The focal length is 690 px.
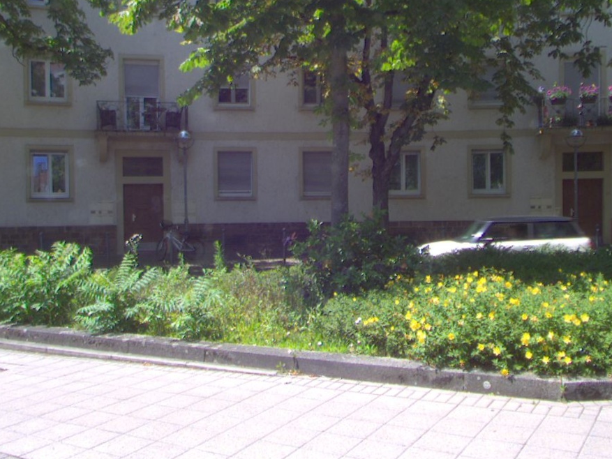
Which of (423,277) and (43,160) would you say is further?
(43,160)

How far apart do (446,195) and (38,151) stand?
14034 mm

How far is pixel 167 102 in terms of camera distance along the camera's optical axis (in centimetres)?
2332

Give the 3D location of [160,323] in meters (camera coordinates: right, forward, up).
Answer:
(-1.69, 7.89, -1.05)

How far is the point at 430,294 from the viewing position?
6.25 meters

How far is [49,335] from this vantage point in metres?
7.60

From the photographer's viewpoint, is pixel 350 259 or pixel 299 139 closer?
pixel 350 259

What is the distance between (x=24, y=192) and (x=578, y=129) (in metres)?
18.3

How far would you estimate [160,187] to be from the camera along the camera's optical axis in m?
23.6

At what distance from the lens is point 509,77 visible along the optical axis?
20726mm

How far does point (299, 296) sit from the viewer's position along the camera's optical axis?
25.6 feet

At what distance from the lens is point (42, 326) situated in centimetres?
801

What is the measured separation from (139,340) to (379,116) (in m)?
15.1

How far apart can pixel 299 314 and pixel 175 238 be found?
43.5 feet

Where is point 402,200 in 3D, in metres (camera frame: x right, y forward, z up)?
(3.40, 24.55, 0.99)

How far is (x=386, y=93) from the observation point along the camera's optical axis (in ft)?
67.2

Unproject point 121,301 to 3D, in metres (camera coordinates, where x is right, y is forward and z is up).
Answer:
(-2.08, 7.63, -0.78)

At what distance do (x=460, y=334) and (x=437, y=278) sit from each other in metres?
2.05

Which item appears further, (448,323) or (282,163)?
(282,163)

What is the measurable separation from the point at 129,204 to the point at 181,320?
16335mm

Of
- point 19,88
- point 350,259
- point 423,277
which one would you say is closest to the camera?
point 423,277

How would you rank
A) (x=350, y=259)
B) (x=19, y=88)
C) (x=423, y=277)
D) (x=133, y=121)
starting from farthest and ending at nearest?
(x=133, y=121), (x=19, y=88), (x=350, y=259), (x=423, y=277)

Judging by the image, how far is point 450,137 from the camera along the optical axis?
24.5 m
